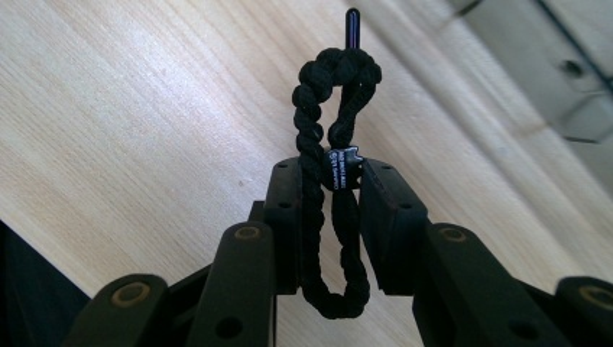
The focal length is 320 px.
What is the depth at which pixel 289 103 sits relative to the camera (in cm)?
12.7

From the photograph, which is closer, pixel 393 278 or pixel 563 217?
pixel 393 278

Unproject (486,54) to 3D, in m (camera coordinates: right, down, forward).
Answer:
(0.069, -0.046, 0.120)

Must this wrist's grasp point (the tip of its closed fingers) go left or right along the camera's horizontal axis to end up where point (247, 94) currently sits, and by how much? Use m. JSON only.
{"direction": "left", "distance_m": 0.032}

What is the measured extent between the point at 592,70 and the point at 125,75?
18.4cm

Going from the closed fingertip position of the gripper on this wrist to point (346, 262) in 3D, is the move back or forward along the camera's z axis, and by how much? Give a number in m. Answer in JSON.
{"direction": "back", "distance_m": 0.018}

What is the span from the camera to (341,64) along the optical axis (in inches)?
3.35

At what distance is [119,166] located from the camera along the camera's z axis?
0.450 ft

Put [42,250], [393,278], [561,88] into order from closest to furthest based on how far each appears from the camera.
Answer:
1. [393,278]
2. [561,88]
3. [42,250]

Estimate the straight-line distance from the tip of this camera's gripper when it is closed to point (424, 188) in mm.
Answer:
45

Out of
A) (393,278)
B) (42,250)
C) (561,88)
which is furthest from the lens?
(42,250)

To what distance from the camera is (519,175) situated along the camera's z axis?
128 millimetres

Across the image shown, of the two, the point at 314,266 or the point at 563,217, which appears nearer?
the point at 314,266

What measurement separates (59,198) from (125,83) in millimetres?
62

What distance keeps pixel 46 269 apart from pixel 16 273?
19 mm

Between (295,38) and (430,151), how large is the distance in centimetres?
7.0

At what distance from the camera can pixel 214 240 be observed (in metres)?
0.141

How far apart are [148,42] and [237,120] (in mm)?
48

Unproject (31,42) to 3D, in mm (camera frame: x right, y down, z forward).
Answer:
(-114, -54, 130)

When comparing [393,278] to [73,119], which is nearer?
[393,278]

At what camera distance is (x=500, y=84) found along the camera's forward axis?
0.400 ft

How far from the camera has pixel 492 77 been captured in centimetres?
12.2

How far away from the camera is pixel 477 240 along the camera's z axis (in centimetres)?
6.8

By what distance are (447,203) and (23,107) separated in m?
0.186

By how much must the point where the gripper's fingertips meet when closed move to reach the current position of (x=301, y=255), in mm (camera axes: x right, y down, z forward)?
(-10, 15, -31)

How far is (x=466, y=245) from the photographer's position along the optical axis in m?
0.066

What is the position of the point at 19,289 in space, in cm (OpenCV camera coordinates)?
(-14.5, 5.9, 15.9)
